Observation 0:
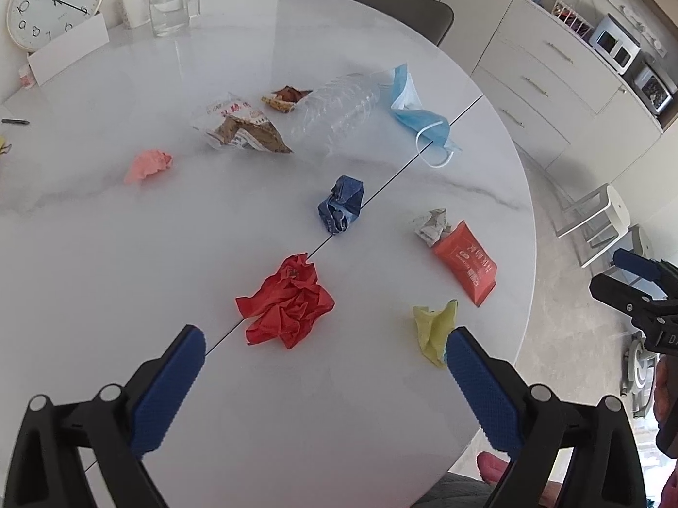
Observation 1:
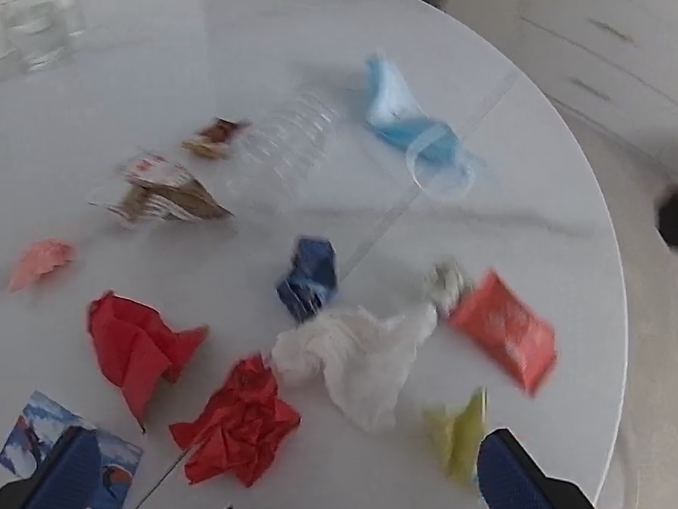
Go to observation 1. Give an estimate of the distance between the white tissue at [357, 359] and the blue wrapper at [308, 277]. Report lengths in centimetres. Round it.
7 centimeters.

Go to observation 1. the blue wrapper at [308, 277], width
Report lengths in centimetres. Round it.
4 centimeters.

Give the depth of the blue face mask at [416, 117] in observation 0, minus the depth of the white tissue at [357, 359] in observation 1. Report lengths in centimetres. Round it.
6 centimeters.

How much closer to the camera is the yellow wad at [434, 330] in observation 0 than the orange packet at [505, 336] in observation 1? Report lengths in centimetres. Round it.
4 centimeters.

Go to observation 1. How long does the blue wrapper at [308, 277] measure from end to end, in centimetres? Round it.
6 centimeters.

